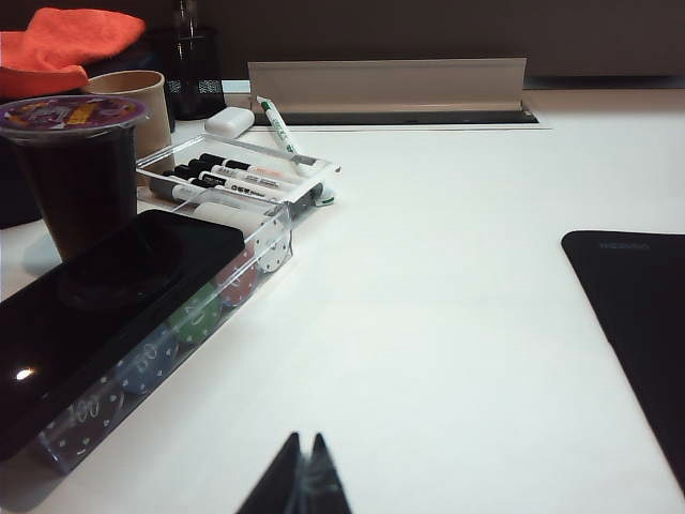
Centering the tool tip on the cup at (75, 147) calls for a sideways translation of 15 cm to the left.
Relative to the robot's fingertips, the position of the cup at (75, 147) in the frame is higher.
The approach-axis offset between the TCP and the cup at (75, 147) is 21 cm.
